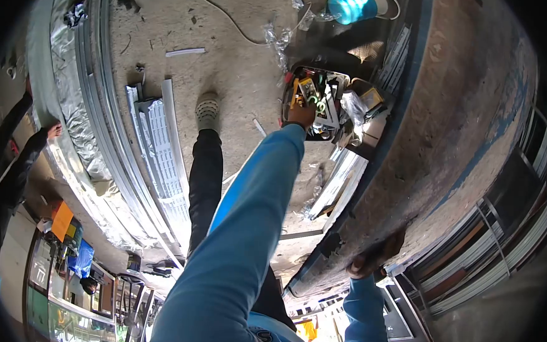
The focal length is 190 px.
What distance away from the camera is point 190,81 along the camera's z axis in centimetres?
71.4

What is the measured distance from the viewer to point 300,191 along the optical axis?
1408 millimetres

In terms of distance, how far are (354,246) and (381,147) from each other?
0.187m

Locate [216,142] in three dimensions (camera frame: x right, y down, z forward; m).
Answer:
(-0.246, -0.123, 0.803)

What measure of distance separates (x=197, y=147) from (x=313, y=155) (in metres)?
0.676

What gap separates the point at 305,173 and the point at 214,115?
0.722m

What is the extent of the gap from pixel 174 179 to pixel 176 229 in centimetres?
56.6

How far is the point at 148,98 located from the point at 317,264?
2.947ft

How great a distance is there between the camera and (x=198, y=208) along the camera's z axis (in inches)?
23.60

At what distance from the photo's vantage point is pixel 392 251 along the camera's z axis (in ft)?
1.068

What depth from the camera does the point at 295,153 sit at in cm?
39.2

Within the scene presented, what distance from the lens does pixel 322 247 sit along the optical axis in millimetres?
357

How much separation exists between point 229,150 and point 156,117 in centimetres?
43.2

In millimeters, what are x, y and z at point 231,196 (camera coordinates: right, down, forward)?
(-72, 43, 319)

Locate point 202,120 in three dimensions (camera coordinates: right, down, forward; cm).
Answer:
(-31.5, -22.9, 79.8)

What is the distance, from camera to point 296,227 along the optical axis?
68.82 inches

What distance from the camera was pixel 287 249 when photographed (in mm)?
2089

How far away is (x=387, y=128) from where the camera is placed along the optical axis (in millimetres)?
179
